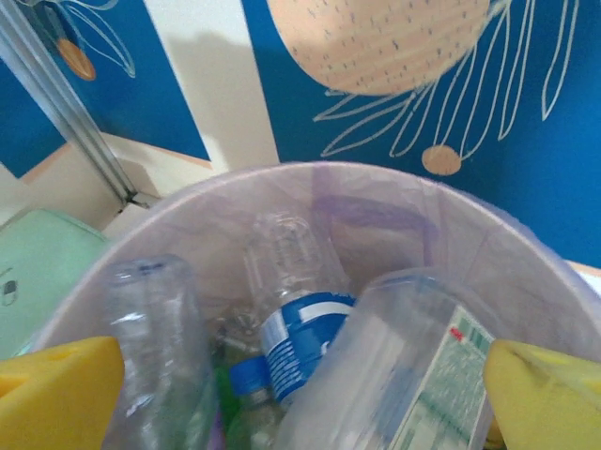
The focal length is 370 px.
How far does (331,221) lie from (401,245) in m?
0.049

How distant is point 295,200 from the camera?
0.248 m

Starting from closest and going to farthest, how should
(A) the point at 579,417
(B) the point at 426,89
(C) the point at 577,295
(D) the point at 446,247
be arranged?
(A) the point at 579,417 → (C) the point at 577,295 → (D) the point at 446,247 → (B) the point at 426,89

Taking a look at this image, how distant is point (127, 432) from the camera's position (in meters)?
0.174

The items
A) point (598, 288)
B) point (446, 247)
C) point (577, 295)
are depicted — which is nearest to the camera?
point (577, 295)

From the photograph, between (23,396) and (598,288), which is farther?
(598,288)

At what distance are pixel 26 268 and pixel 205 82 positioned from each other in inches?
14.30

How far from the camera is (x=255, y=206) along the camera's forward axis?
24.6 cm

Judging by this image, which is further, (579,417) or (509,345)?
(509,345)

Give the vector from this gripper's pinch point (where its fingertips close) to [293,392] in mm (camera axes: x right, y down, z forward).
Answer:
(-4, 51, 92)

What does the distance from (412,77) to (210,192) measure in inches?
7.37

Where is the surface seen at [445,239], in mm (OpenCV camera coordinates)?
(86, 8, 215)

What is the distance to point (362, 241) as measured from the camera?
256mm

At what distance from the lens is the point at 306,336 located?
19.5cm

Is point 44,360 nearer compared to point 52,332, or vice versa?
point 44,360

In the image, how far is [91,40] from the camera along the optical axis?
46.0cm

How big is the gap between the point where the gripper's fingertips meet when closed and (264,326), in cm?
13.0

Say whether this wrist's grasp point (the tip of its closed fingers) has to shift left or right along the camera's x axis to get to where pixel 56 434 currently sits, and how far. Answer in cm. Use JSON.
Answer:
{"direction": "left", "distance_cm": 4.8}

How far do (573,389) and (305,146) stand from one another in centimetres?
37.0

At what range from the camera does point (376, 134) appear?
1.161 ft

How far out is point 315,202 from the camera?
0.811 ft

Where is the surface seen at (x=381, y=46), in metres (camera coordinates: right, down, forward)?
(0.065, -0.140, 0.288)

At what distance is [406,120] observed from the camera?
1.075 feet

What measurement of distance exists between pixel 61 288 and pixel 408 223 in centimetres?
45.8

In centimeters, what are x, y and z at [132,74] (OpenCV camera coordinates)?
(-21.3, -19.4, 47.0)

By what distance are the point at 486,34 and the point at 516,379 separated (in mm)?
246

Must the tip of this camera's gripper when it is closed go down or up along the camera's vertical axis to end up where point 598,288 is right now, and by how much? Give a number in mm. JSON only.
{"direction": "down", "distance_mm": 28}
